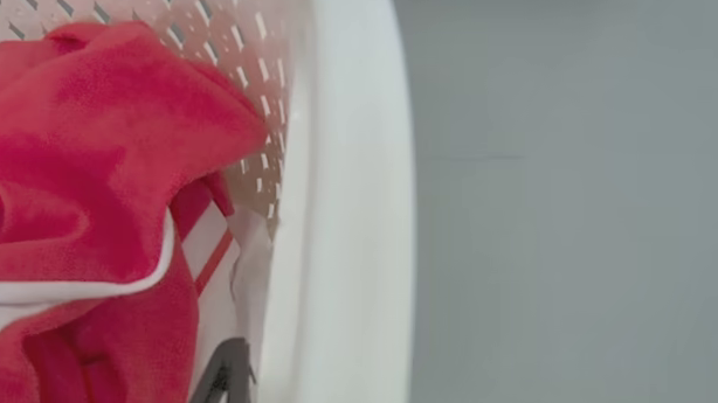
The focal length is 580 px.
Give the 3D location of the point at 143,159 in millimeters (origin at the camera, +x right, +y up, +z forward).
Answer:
(-45, 9, 116)

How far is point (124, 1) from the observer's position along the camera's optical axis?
6.07 inches

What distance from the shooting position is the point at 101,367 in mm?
116

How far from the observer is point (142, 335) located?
4.74 inches

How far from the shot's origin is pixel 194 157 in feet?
0.404

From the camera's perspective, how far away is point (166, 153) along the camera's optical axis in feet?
0.391

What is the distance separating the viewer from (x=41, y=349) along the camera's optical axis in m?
0.111

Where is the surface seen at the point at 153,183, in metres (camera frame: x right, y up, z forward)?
(-0.042, 0.004, 0.115)

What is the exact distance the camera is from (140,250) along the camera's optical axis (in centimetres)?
11.2

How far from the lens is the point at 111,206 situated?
0.112 m

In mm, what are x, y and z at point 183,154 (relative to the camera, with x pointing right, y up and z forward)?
(-38, 10, 121)

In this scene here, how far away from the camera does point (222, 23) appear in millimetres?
146
